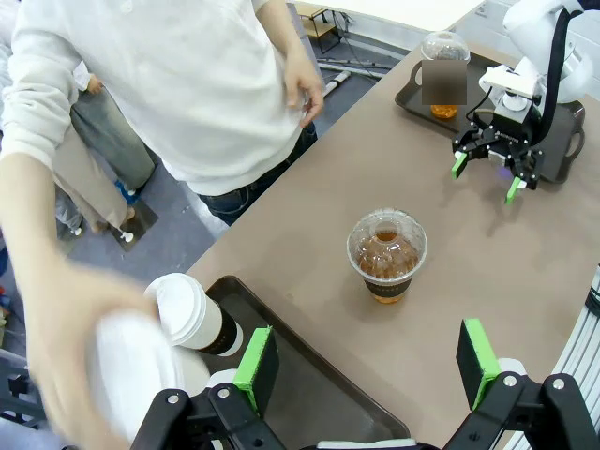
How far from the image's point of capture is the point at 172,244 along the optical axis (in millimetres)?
1791

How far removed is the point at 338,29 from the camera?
2.38 m

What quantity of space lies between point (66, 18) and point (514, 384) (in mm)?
576

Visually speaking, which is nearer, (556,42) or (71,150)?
(556,42)

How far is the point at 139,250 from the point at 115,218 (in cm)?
24.3

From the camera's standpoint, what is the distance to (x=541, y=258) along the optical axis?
0.46m

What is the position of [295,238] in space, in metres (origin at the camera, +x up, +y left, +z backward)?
(-0.015, 0.007, -0.586)

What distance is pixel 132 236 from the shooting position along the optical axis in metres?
1.89

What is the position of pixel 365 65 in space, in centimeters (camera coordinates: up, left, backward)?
(116.7, -46.2, -218.6)

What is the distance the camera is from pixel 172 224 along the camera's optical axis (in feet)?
6.10

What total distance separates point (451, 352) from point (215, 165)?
542mm

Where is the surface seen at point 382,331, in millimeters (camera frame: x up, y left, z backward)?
(-149, -122, -475)

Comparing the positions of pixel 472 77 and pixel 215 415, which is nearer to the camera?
pixel 215 415

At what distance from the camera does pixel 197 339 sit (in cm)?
38.7

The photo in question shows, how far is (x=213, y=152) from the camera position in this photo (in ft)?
2.08

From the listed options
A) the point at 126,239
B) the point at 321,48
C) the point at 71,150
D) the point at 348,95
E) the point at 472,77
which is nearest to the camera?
the point at 472,77

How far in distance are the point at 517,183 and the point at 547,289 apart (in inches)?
7.15

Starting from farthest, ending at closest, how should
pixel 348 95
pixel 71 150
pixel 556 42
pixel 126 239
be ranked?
1. pixel 348 95
2. pixel 126 239
3. pixel 71 150
4. pixel 556 42

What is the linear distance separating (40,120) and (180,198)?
1682 millimetres

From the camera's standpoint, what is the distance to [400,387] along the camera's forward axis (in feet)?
1.41

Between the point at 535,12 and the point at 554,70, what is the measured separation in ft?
0.30

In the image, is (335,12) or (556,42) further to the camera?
(335,12)

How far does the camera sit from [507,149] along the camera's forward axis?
0.44m
